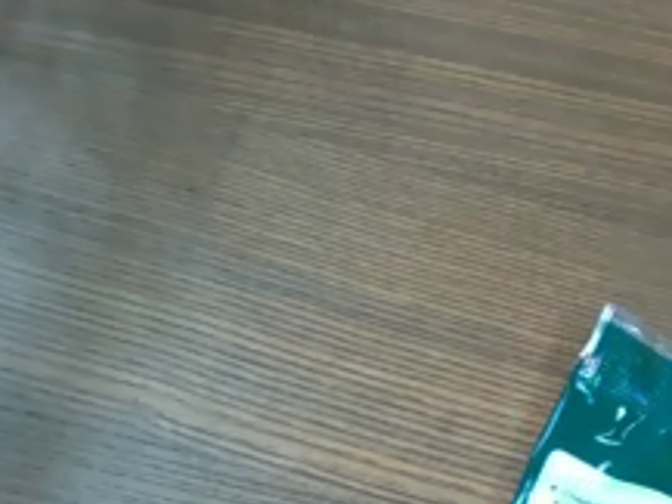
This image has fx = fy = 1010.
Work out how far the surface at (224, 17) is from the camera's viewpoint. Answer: Around 13 inches
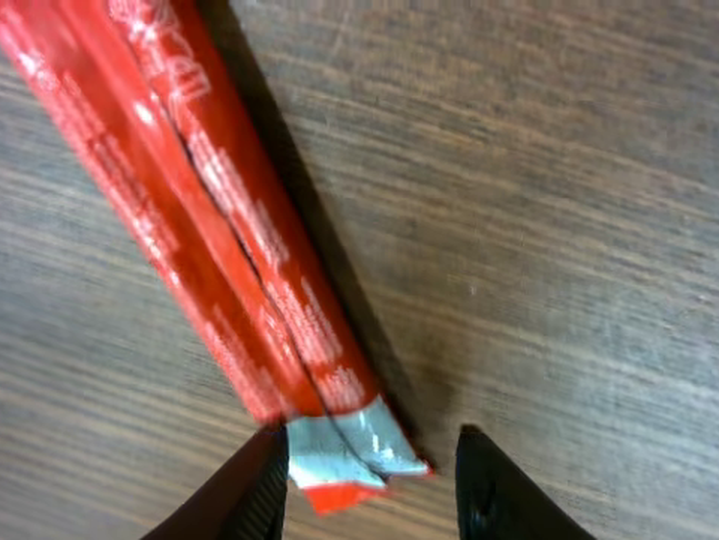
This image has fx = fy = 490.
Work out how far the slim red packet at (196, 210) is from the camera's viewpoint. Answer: Around 3 inches
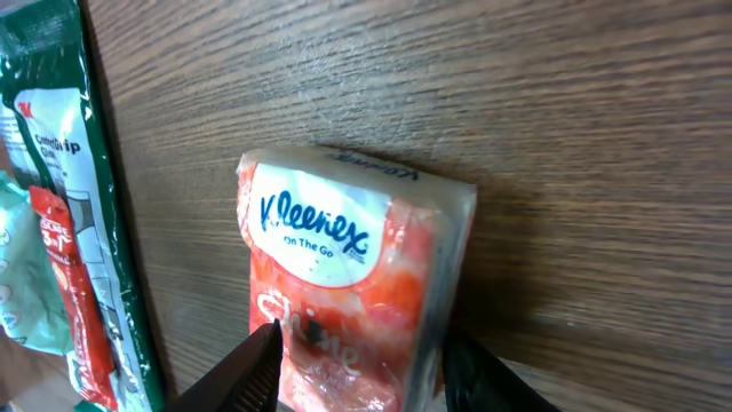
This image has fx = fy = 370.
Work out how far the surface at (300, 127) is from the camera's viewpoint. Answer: Around 4 inches
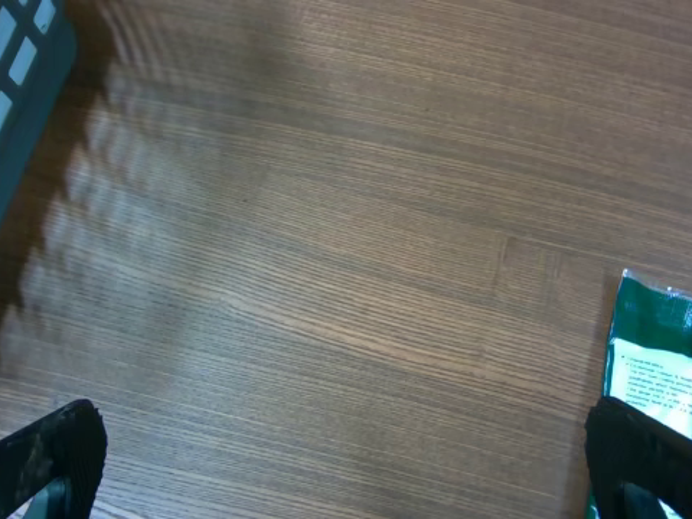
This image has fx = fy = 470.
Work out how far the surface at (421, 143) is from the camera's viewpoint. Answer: Around 13 inches
